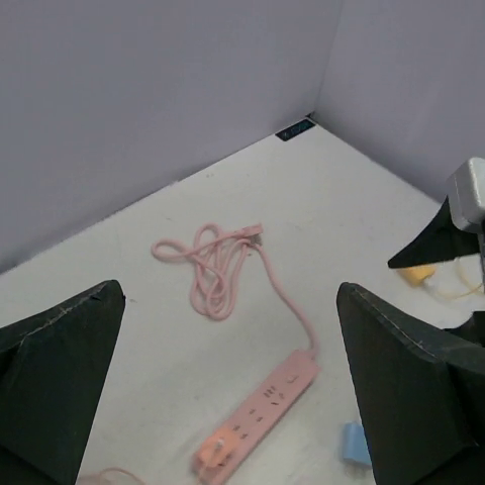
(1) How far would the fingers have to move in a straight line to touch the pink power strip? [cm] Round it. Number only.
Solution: 40
